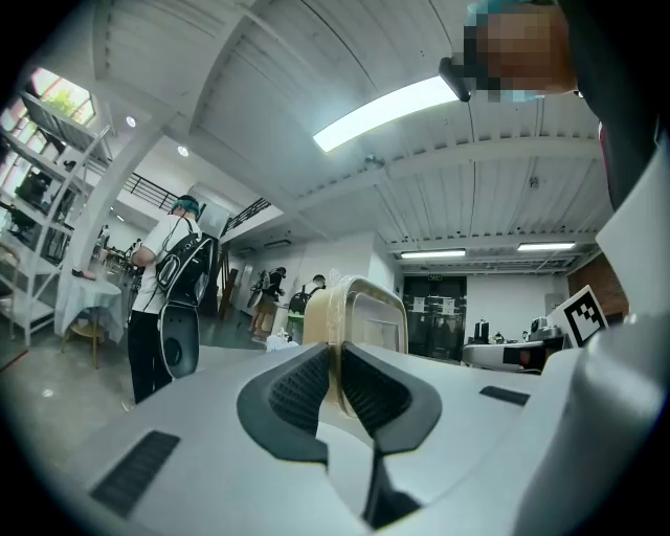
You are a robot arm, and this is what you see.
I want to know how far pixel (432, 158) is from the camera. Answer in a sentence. In this image, the depth of pixel (432, 158) is roughly 56.0in.
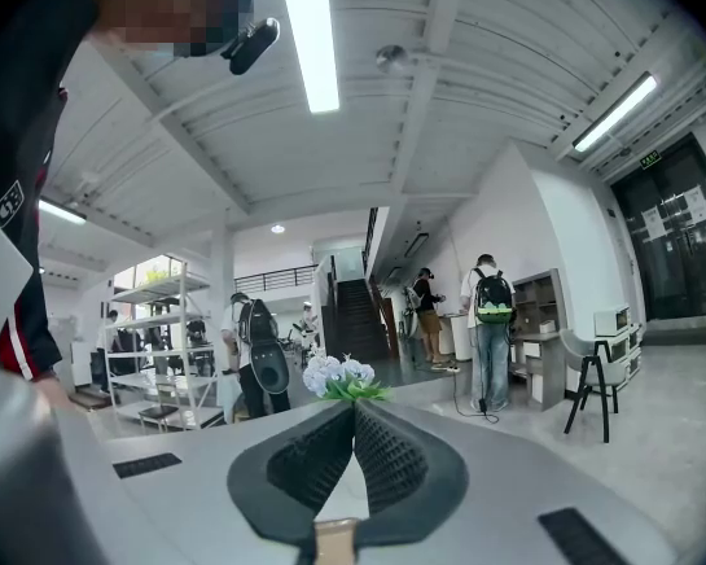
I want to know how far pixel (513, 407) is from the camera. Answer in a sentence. In this image, the depth of pixel (513, 407) is roughly 57.4in.
